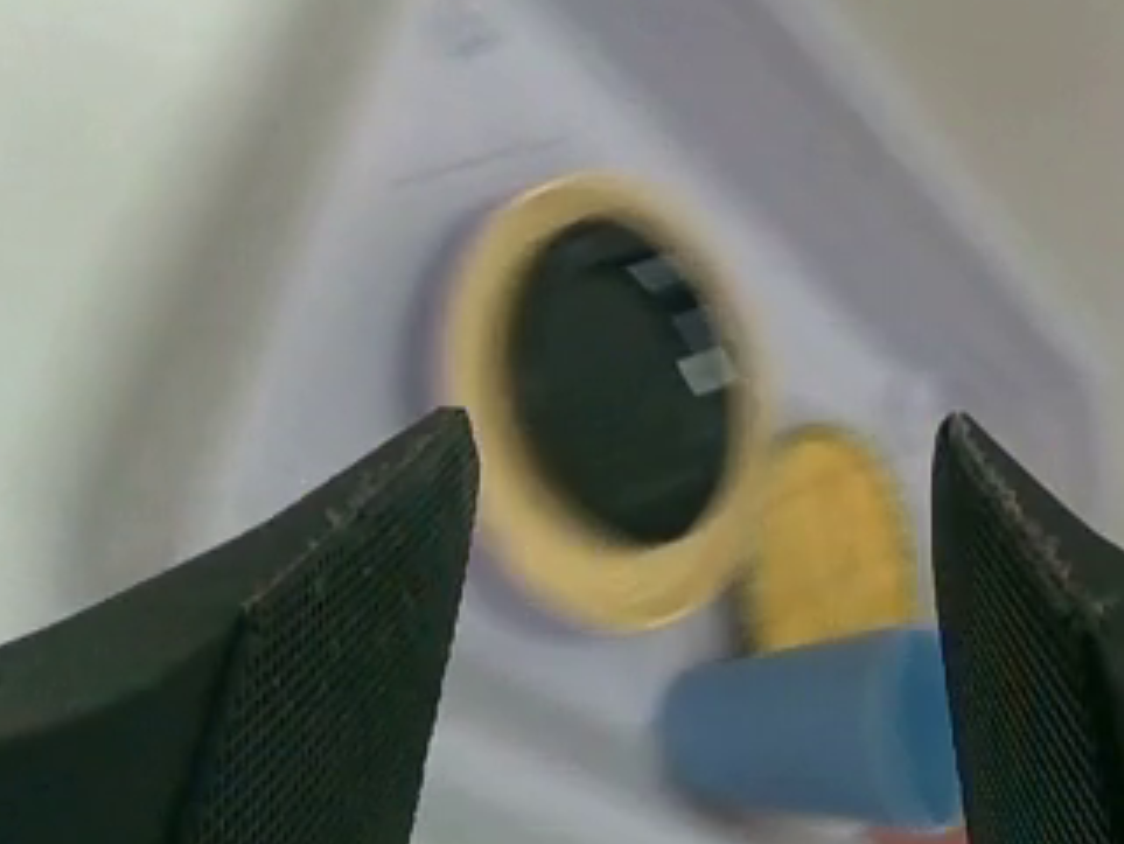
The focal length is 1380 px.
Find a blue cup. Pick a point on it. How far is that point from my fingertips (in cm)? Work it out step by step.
Where the fingertips would meet: at (693, 433), depth ≈ 14.9 cm
Blue cup: at (814, 730), depth ≈ 57.8 cm
Forward = object depth - fingertip depth = 57.8 - 14.9 = 42.9 cm
Right of the fingertips ≈ 3.3 cm
Down from the fingertips ≈ 17.3 cm
Distance = √(forward² + right² + down²) = √(42.9² + 3.3² + 17.3²) = 46.4 cm
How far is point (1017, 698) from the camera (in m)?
0.10
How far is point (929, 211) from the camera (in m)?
0.76
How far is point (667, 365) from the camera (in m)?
0.62
